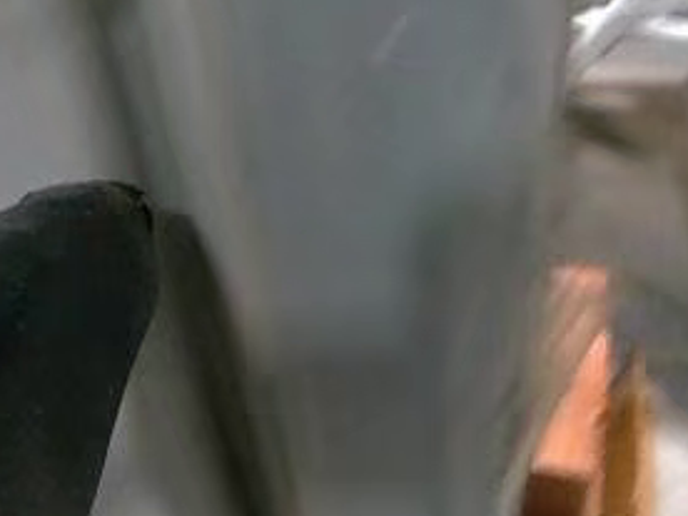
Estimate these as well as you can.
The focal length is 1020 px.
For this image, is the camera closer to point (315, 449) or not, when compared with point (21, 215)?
Nope

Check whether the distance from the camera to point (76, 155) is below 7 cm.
Nope

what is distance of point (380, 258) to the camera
11.1 cm

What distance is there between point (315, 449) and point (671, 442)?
88.9 cm

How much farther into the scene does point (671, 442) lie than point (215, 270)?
84.2 cm

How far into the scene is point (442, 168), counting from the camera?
10.4 cm

